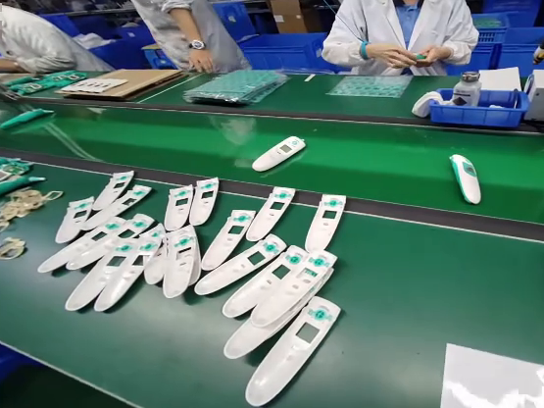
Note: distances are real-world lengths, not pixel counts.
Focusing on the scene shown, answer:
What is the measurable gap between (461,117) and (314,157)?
1.615ft

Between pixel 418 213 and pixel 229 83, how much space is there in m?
0.881

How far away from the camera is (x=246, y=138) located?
1.940m

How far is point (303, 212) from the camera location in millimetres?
550

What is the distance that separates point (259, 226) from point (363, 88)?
67.3 centimetres

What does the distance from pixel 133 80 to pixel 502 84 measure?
4.568ft

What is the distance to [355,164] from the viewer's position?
88.0 cm

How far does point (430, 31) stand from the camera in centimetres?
85.4

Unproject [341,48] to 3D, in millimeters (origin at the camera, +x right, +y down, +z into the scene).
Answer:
(219, -697, 928)

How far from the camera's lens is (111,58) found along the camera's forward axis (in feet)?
12.031

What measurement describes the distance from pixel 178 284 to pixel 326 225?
230 mm

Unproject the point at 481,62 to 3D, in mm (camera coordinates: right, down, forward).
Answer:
(1140, -1041, 1350)

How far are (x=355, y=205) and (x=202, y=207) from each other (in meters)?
0.290

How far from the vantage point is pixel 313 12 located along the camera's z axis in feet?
9.157

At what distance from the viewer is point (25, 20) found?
1.637m

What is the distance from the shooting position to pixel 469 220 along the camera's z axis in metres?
0.415

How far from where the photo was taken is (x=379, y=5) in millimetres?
841

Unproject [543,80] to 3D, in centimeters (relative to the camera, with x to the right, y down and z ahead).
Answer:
(56.5, -34.2, 48.6)
